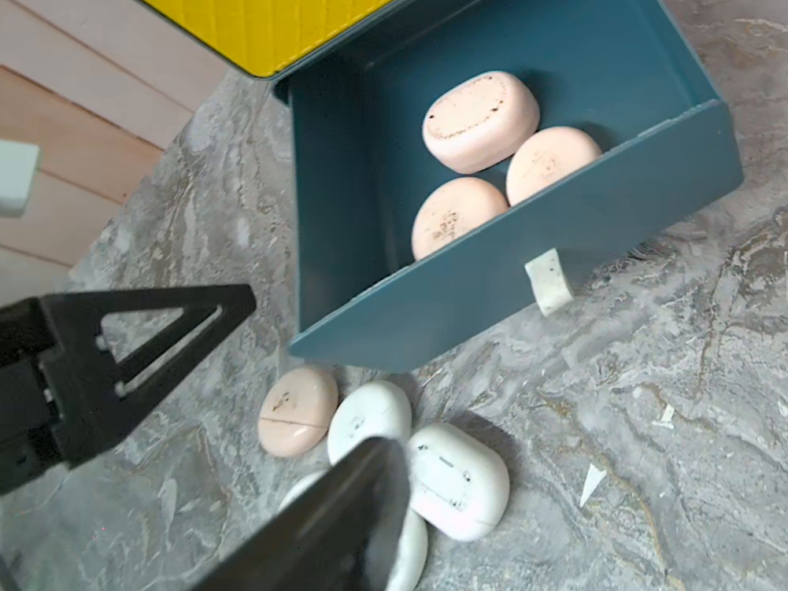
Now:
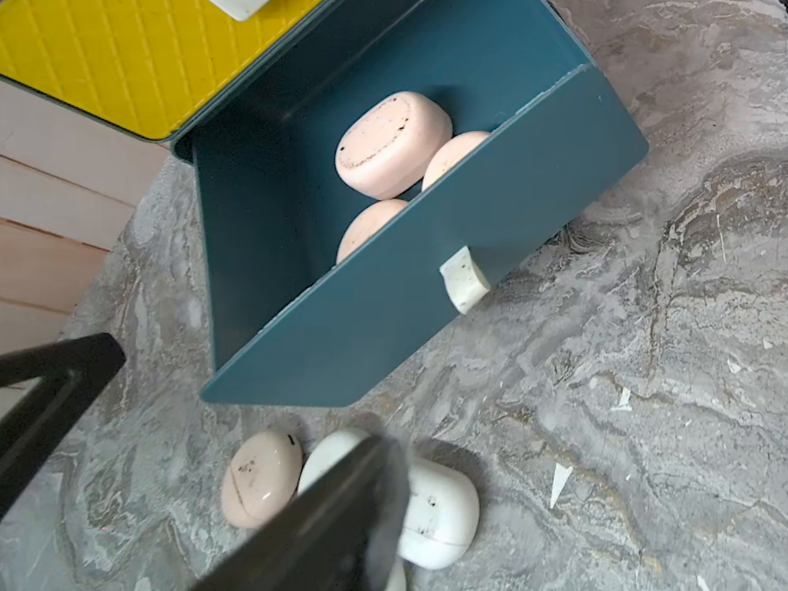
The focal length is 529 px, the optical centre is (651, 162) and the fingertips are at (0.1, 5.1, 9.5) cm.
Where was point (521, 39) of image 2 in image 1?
[622, 40]
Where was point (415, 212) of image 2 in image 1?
[521, 214]
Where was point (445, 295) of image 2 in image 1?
[529, 294]
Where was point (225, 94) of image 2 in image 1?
[331, 45]
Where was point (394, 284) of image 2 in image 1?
[483, 275]
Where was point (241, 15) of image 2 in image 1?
out of view
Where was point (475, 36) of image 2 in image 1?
[572, 23]
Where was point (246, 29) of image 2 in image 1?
out of view
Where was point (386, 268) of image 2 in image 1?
[481, 260]
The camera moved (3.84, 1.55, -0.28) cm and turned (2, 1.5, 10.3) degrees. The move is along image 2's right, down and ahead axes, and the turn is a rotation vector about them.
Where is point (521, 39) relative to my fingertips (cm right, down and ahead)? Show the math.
Same point in image 1: (622, 40)
Lens distortion: small
Corrected for the turn = (622, 40) rotated by (-2, -1.5, -10.3) degrees = (589, 67)
Parallax in x = 589 - 521 = 68 px
Pixels from centre = 589 - 651 = -62 px
Depth = (focal length × move right - pixels from centre × move ahead) / parallax = (529 × 3.84 - (-62) × (-0.28)) / 68 = (2031.36 - 17.36) / 68 = 2014 / 68 = 29.6 cm
Right of the camera ≈ -7.3 cm
Down from the camera ≈ -6.4 cm
From the fingertips = (right, down, depth) - fingertips = (-7.3, -6.4, 29.6) - (0.1, 5.1, 9.5) = (-7.4, -11.5, 20.1) cm
If I closed now, would that point be between the fingertips? no
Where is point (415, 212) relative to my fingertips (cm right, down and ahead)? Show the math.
Same point in image 1: (521, 214)
Lens distortion: small
Corrected for the turn = (521, 214) rotated by (-2, -1.5, -10.3) degrees = (519, 257)
Parallax in x = 519 - 415 = 104 px
Pixels from centre = 519 - 651 = -132 px
Depth = (focal length × move right - pixels from centre × move ahead) / parallax = (529 × 3.84 - (-132) × (-0.28)) / 104 = (2031.36 - 36.96) / 104 = 1994.4 / 104 = 19.2 cm
Right of the camera = (x - centre x) × depth / focal length = (415 - 651) × 19.2 / 529 = -8.6 cm
Down from the camera = (y - centre y) × depth / focal length = (212 - 162) × 19.2 / 529 = 1.8 cm
From the fingertips = (right, down, depth) - fingertips = (-8.6, 1.8, 19.2) - (0.1, 5.1, 9.5) = (-8.7, -3.3, 9.7) cm
If I closed now, would that point be between the fingertips? no
